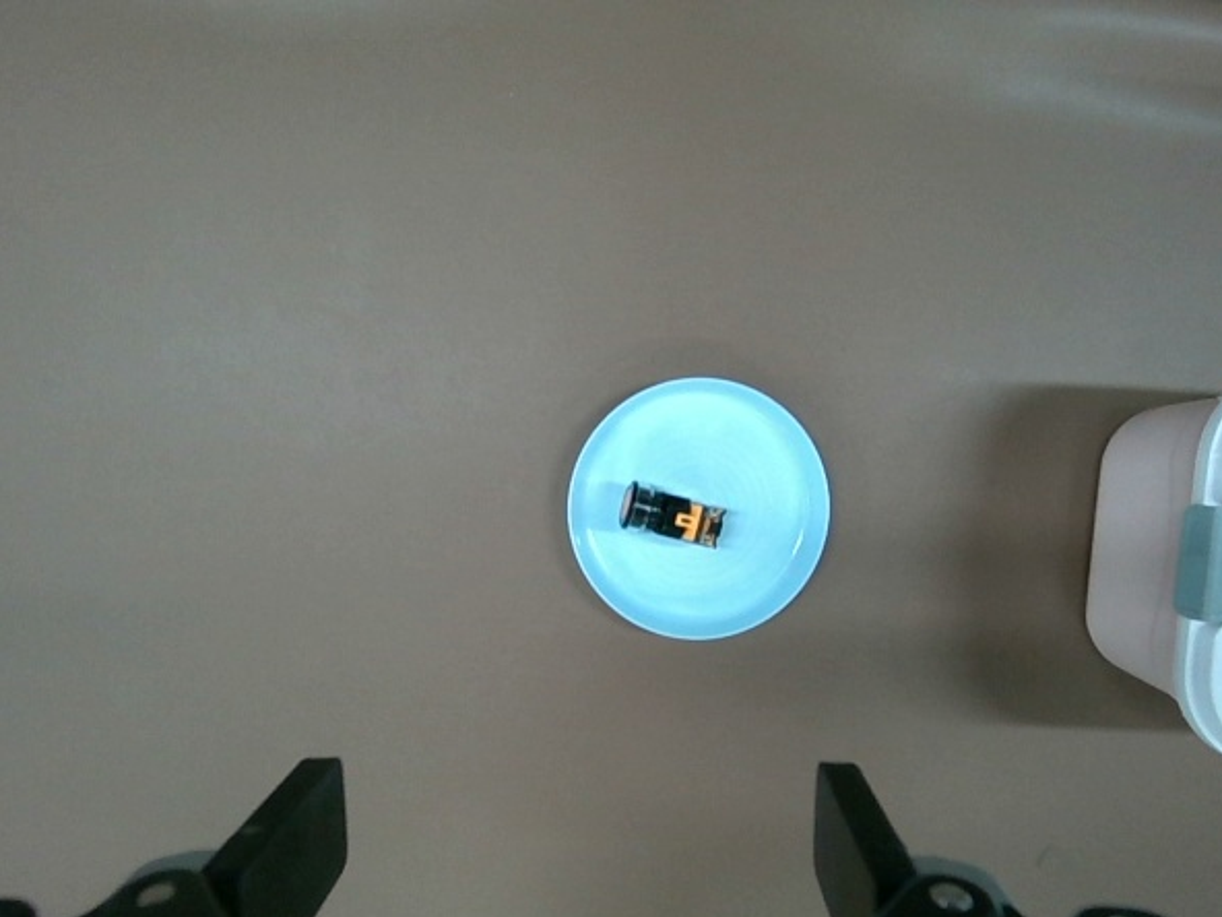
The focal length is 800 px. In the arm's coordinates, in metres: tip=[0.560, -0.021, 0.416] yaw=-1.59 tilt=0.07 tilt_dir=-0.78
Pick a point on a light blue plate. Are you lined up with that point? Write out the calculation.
Light blue plate: pixel (713, 443)
Where the gripper would land: (591, 569)
Error right in the image ≈ 0.090 m
Error up in the image ≈ 0.089 m
Image right, in the arm's axes = (cos(yaw), sin(yaw)) = (cos(-1.59), sin(-1.59)) = (-0.019, -1.000)
Image up, in the arm's axes = (-sin(yaw), cos(yaw)) = (1.000, -0.019)
Move = error right × image right + error up × image up = 0.090 × (-0.019, -1.000) + 0.089 × (1.000, -0.019) = (0.087, -0.092) m
New position = tip + move = (0.560, -0.021) + (0.087, -0.092) = (0.647, -0.113) m
Length of the move = √(0.087² + (-0.092)²) = 0.127 m
Lined up (within 0.02 m)? 0.127 ≥ 0.02, so no
